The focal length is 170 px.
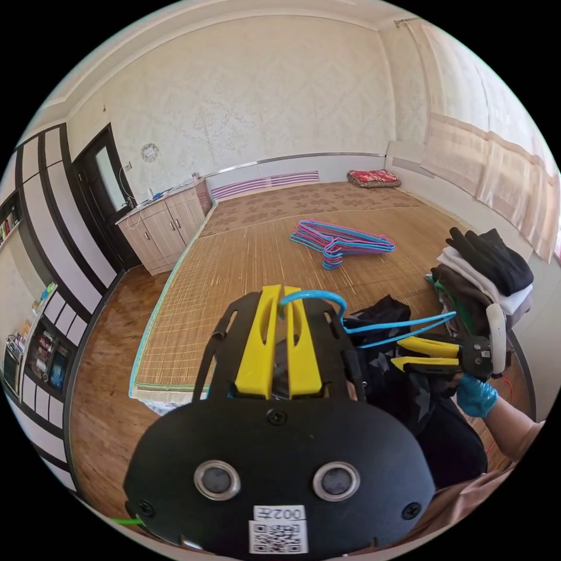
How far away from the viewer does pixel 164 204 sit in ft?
5.78

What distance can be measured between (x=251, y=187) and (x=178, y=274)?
183.6cm

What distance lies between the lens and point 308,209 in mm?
1516

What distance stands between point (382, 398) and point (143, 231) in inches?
117.43

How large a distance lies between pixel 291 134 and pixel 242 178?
3.160 feet

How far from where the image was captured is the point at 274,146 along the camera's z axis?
1.93 m

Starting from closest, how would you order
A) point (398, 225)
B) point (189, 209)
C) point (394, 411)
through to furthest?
1. point (394, 411)
2. point (398, 225)
3. point (189, 209)

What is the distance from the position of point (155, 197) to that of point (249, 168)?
1.50 metres

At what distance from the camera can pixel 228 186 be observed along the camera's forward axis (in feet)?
7.28

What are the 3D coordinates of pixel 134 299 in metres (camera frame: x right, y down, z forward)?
(-2.371, 0.283, 2.102)

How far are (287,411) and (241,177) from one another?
8.874 ft

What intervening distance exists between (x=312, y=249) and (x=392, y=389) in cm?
82.1

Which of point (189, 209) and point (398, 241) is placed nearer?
point (398, 241)

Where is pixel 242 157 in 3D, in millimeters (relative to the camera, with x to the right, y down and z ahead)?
(-548, -1752, 1984)

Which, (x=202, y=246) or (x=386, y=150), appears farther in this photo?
(x=386, y=150)

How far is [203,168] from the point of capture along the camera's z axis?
198.5 centimetres

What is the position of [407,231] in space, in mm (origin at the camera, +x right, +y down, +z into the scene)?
(978, -386, 1047)

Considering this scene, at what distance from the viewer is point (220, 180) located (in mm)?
2158

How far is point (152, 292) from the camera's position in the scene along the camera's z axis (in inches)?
83.44

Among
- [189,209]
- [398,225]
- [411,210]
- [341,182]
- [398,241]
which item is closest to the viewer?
[398,241]

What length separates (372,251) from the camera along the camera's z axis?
83.3 centimetres

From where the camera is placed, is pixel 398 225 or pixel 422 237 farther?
pixel 398 225

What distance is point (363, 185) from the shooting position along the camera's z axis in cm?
193.7
